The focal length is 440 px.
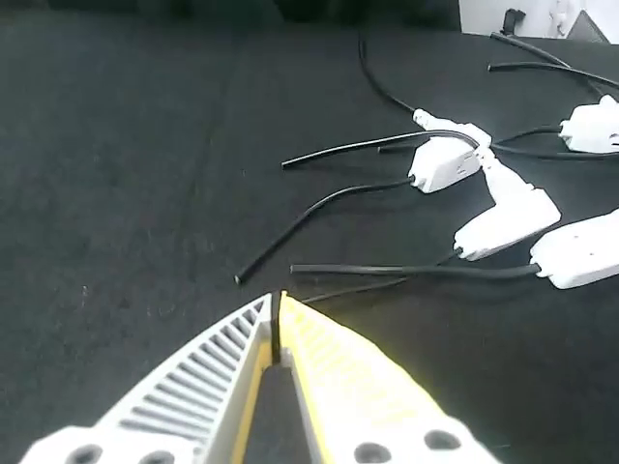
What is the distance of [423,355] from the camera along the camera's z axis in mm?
211

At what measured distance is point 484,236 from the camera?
0.752 ft

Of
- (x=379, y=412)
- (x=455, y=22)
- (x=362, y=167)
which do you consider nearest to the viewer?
(x=379, y=412)

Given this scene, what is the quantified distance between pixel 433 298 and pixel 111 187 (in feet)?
0.650

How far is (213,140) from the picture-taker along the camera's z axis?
11.72 inches

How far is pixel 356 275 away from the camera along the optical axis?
0.779 feet

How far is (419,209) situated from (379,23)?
22.1cm

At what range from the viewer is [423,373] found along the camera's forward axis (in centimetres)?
20.6

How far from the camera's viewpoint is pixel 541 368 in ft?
0.687

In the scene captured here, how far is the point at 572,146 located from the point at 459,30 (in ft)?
0.584

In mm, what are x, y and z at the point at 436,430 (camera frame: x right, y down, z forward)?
(24, 35, 75)

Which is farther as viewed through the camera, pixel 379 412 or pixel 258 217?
pixel 258 217

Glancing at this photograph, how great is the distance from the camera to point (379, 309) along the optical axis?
22.5 cm

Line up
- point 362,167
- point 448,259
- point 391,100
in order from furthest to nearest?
point 391,100
point 362,167
point 448,259

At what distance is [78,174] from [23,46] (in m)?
0.164

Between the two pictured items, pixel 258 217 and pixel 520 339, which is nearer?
pixel 520 339

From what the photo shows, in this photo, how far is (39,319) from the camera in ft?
0.705

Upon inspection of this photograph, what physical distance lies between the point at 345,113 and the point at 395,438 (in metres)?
0.275

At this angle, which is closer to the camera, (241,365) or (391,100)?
(241,365)

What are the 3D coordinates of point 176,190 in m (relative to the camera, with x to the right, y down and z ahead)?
(-0.075, -0.023, 0.269)

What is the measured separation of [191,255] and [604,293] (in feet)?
0.736

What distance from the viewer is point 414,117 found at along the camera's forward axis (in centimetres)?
30.9

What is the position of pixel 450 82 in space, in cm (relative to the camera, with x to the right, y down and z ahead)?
(12.0, -11.5, 35.0)
